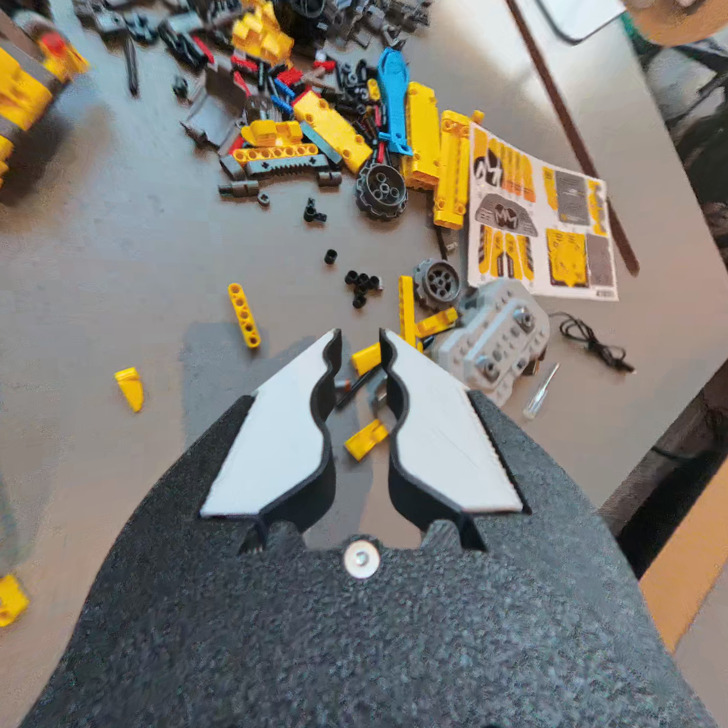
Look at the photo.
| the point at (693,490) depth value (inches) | 11.0 |
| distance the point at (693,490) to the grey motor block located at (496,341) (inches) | 10.2 |
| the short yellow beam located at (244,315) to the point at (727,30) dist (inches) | 127.0 |
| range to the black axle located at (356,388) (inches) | 8.1 |
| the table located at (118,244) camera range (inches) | 6.8 |
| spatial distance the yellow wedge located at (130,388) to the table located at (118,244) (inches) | 3.2 |
